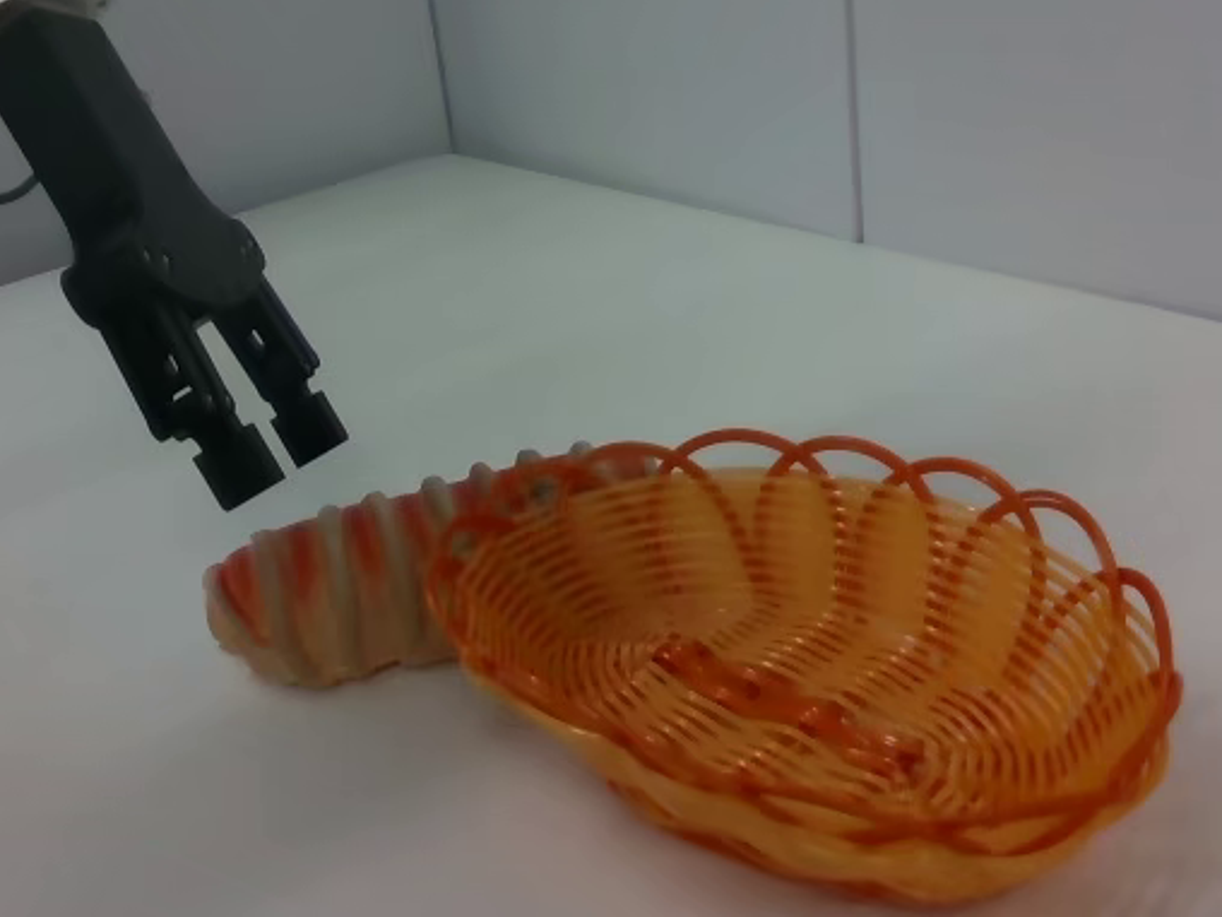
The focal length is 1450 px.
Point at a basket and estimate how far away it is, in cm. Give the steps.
Pixel: (850, 682)
Edges: (429, 570), (1164, 733)
Span in pixels = sqrt((1164 - 429)^2 + (733 - 570)^2) = 753 px
True span ≈ 18.4 cm
Depth = focal length * true span / span in pixels = 1450 * 18.4 / 753 = 35.4 cm
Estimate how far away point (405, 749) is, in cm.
40.1
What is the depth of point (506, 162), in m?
1.00
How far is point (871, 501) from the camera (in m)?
0.40
